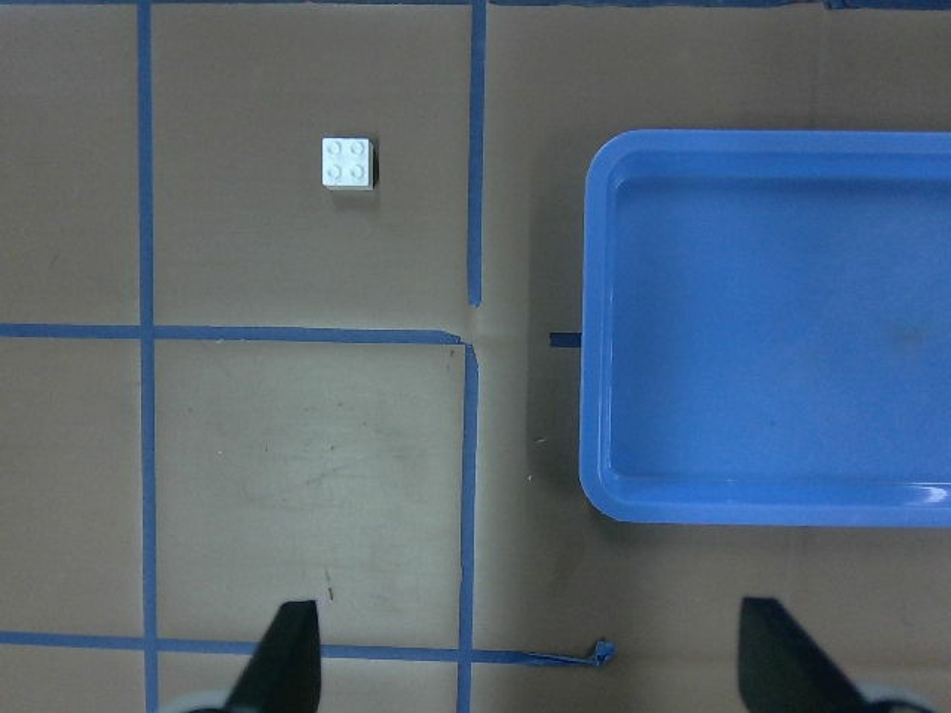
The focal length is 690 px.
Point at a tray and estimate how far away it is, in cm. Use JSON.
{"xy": [767, 330], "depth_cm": 49.4}
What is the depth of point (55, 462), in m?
0.52
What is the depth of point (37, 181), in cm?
50.6
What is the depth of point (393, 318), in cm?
50.5
